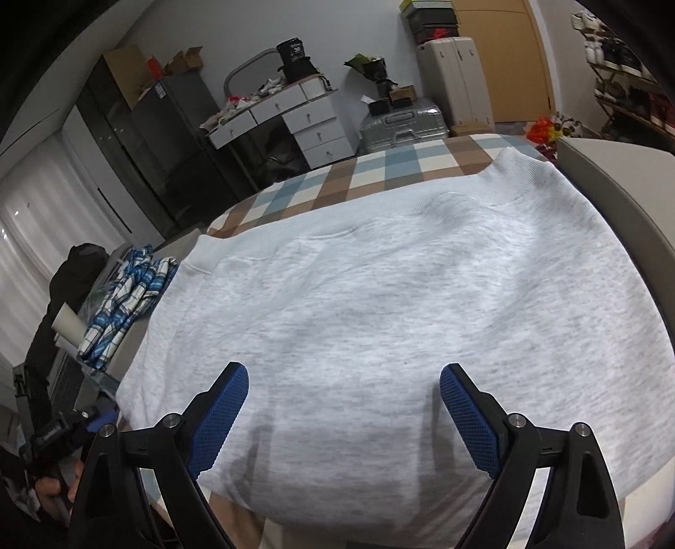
more remote of the suitcase near (400, 127) and the large pale grey sweatshirt near (400, 296): the suitcase
camera-to-surface at (452, 472) distance: 0.096 m
3D dist the suitcase near (400, 127) to the large pale grey sweatshirt near (400, 296): 1.370 m
the surface at (150, 297) / the surface at (452, 472) distance: 0.492 m
the surface at (294, 114) compared to the surface at (500, 216), nearer: the surface at (500, 216)
nearer to lens (the surface at (150, 297) / the surface at (416, 308)): the surface at (416, 308)
the surface at (230, 391) depth estimate: 0.099 m
the surface at (308, 118) range from camera: 1.398 m
